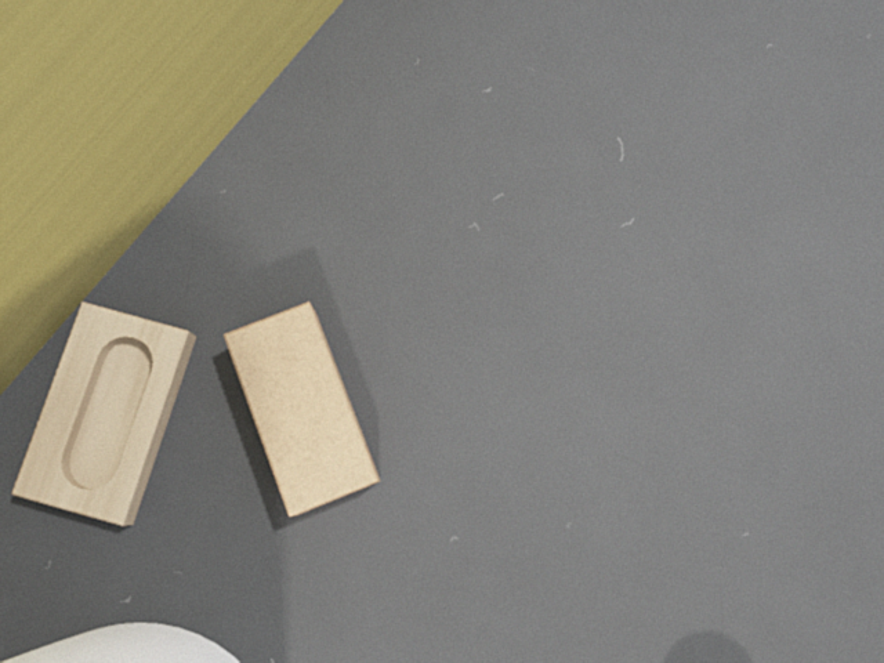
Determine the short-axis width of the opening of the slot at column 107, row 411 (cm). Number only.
2
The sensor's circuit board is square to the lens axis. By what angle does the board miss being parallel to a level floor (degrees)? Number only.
11
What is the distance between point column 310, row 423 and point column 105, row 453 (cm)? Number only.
7
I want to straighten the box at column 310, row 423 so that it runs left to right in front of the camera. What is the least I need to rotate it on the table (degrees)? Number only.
68
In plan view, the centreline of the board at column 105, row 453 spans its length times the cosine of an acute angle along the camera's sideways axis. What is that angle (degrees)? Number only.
75
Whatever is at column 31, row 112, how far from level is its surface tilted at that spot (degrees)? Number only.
90
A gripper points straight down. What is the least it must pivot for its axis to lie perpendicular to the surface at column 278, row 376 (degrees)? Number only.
0
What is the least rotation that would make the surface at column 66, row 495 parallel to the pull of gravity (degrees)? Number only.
90
